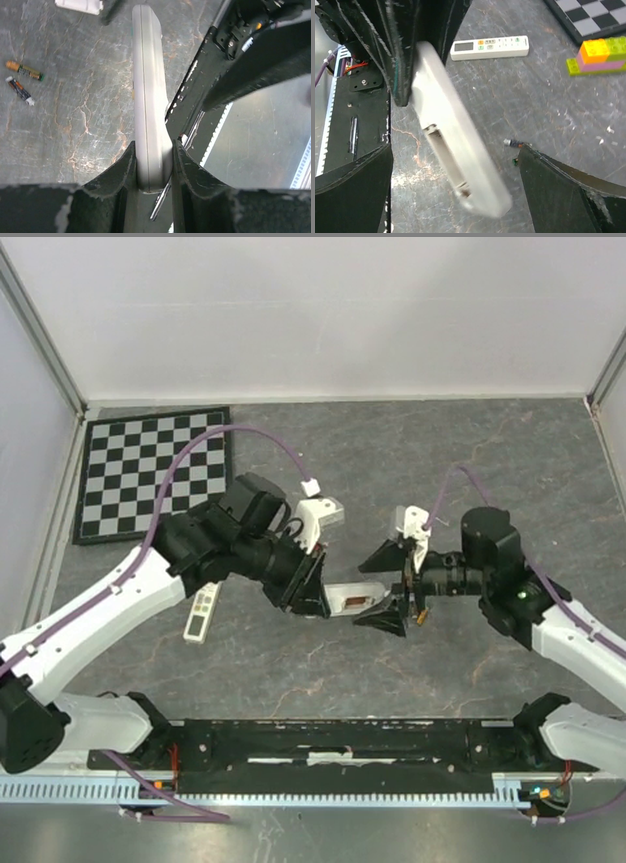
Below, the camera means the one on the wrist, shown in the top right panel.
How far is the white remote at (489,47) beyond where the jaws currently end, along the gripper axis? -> 29.1 centimetres
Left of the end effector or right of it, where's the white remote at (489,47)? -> right
